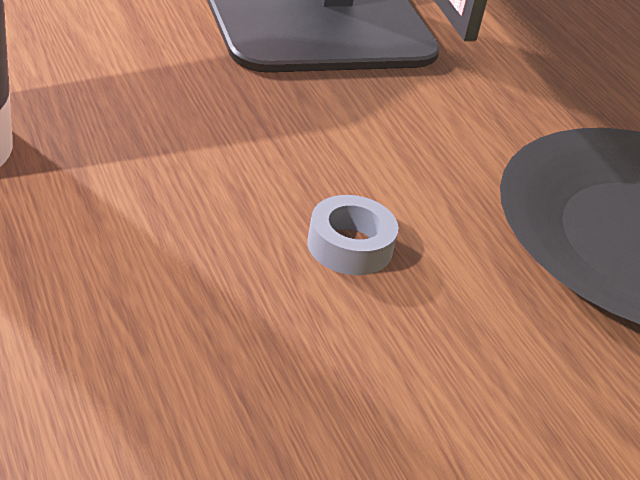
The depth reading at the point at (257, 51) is 772 millimeters.
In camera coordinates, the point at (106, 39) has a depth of 775 millimeters.
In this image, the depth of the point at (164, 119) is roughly 706 millimeters.
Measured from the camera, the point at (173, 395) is 522 millimeters away.
